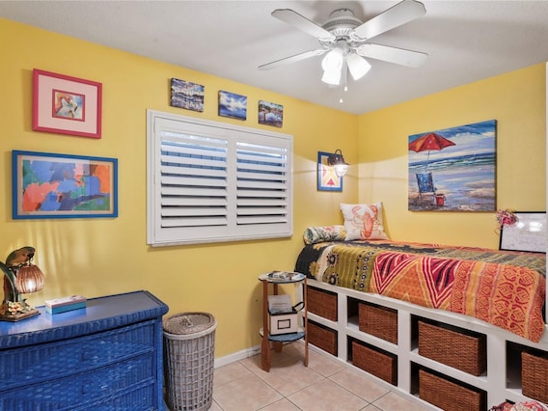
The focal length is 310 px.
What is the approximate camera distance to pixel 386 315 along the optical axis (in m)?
2.37

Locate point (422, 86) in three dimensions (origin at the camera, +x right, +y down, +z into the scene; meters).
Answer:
(1.38, -1.11, 2.88)

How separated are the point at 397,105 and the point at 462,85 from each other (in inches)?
26.7

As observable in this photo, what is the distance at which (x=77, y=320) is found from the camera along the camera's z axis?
1727 millimetres

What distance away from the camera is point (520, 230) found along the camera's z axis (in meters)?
2.49

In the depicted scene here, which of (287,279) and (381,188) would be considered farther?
(381,188)

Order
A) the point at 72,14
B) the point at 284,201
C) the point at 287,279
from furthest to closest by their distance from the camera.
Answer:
the point at 284,201
the point at 287,279
the point at 72,14

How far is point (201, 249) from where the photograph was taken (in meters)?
2.63

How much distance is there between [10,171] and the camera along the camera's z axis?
1900 millimetres

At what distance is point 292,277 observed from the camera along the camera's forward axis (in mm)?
2693

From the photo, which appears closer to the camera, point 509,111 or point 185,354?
point 185,354

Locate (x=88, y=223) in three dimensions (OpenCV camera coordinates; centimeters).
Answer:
(-126, 12, 215)

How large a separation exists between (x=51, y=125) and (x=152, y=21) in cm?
92

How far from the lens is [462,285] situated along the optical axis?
6.39 feet

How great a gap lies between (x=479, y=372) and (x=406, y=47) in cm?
220

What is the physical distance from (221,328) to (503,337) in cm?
205

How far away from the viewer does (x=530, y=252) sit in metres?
2.41

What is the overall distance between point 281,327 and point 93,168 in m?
1.88

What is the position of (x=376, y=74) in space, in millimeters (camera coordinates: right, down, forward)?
(872, -1107, 2620)

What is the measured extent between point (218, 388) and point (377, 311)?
1365 millimetres

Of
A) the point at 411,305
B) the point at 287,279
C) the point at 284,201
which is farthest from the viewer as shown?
the point at 284,201

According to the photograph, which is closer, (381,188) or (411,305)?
(411,305)

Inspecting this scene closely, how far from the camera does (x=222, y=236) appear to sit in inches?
107
